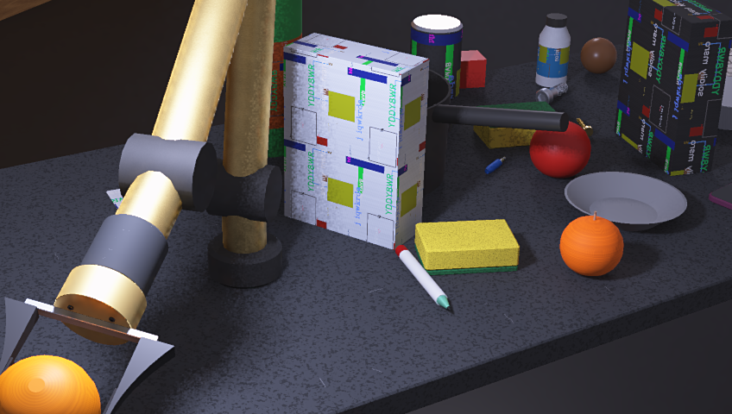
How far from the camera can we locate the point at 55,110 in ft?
12.921

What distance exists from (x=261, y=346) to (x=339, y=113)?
0.292 m

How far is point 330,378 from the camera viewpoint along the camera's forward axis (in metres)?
1.180

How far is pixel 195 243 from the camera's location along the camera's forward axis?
1.415 metres

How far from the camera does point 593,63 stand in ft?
6.295

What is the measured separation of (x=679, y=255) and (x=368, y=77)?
1.327 ft

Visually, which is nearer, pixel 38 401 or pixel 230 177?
pixel 38 401

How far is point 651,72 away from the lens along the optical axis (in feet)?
5.328

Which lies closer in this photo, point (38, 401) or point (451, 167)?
point (38, 401)

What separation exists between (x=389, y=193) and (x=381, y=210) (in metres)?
0.026

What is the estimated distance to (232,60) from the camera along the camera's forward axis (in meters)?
1.264

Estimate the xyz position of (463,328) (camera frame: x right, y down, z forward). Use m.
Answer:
(0.098, 0.121, 1.266)

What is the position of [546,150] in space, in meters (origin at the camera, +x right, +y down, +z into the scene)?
(0.223, -0.070, 1.559)

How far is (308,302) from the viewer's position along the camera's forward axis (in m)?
1.304

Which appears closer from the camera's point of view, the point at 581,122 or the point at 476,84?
the point at 581,122

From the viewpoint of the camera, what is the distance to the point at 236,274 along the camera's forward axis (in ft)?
4.313

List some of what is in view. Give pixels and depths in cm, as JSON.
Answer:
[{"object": "ball", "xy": [598, 55], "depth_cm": 191.2}, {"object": "plate", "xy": [626, 199], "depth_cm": 153.4}]

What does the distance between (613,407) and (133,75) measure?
2.267 m
